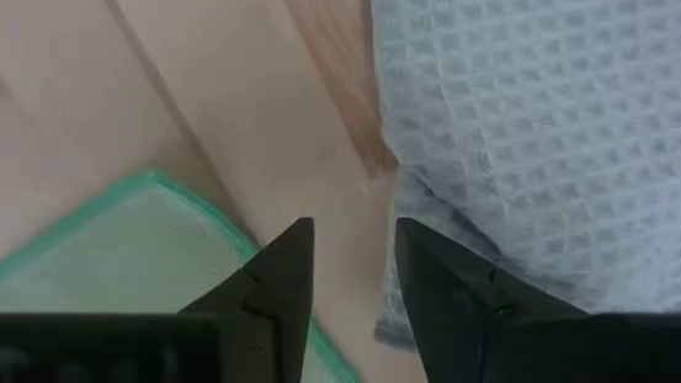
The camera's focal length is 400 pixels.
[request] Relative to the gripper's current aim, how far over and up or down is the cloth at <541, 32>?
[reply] 56 mm to the right and 51 mm up
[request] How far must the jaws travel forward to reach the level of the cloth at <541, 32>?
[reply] 28 mm
